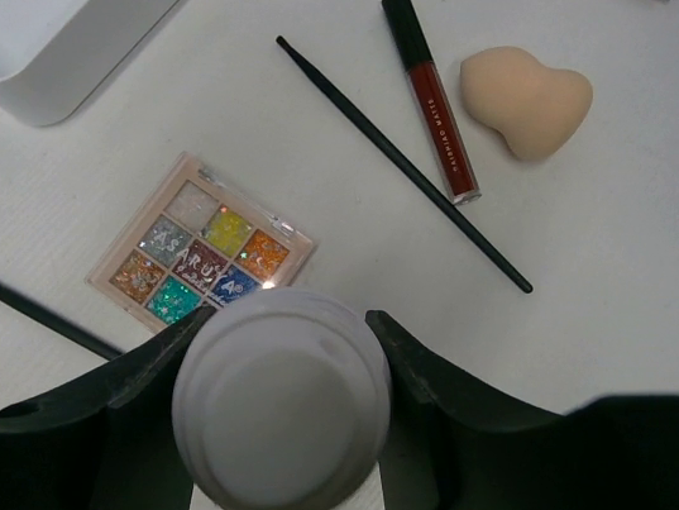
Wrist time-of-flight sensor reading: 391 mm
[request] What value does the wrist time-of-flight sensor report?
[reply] The wrist time-of-flight sensor reports 391 mm.
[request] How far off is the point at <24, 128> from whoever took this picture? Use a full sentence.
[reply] Seen from the camera, the point at <24, 128> lies at a depth of 21 centimeters.
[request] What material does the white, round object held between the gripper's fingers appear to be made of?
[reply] Most likely plastic
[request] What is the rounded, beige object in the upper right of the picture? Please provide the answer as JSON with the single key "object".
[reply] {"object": "makeup sponge"}
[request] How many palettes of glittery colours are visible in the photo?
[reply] One palette
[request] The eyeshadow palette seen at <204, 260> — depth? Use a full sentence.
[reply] The distance between the lens and the eyeshadow palette seen at <204, 260> is 21 centimeters.
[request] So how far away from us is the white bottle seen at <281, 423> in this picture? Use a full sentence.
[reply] The distance from the camera to the white bottle seen at <281, 423> is 9 centimeters.
